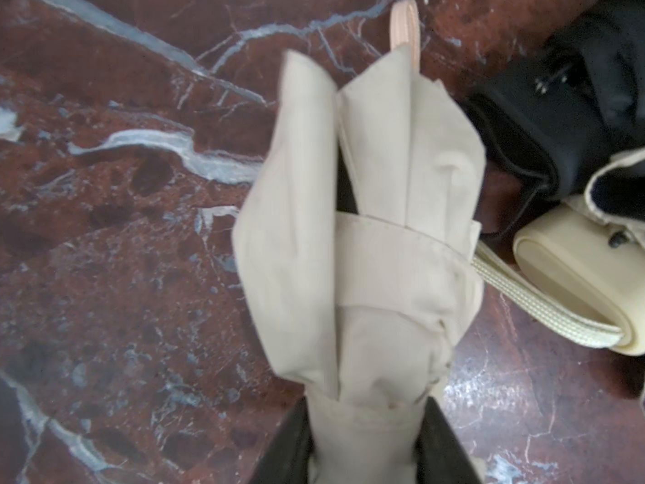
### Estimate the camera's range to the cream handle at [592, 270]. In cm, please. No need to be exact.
Roughly 9 centimeters from the viewpoint.

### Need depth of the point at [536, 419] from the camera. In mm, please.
The point at [536, 419] sits about 131 millimeters away.

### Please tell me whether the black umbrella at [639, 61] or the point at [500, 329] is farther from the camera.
The point at [500, 329] is the farther one.

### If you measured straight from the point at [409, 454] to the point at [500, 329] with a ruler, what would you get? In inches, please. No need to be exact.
approx 3 inches

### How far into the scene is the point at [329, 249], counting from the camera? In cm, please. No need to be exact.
Estimated at 7 centimeters.

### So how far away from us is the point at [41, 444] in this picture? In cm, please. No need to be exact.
Close to 14 centimeters.

